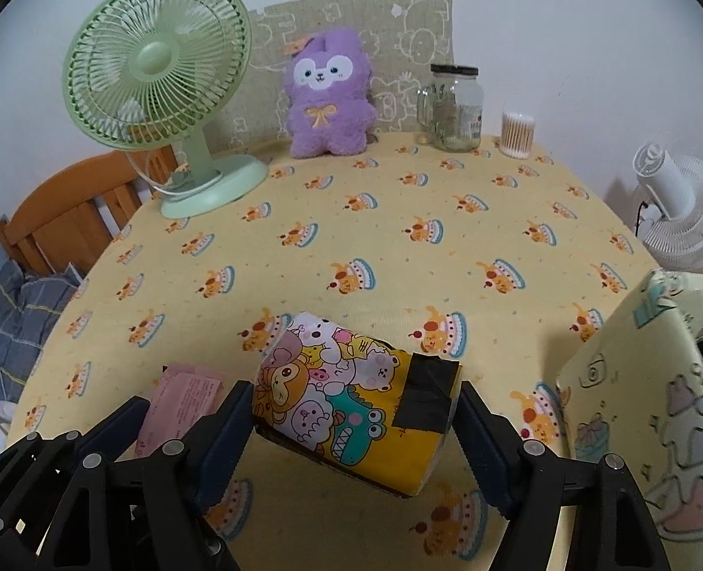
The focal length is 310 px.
- Distance of point [585, 221] from the lens? Measure in centimeters. Tell me briefly.
- Seen from the camera, point [585, 221] lies at a depth of 27.2cm.
- Which sits in front relative to the camera, point [430, 258] or point [303, 236]? Tell me briefly.
- In the comparison between point [430, 258] and point [303, 236], the closer to the camera is point [430, 258].
- What's the depth to point [264, 322]? Measure in centimeters. Tell me briefly.
- Point [264, 322] is at a depth of 21.0cm.
- Tell me how far into the scene point [228, 88] sits, measured from the camera. Measure in centimeters. Tell me briefly.
- In this image, the depth of point [228, 88] is roughly 27.8cm.
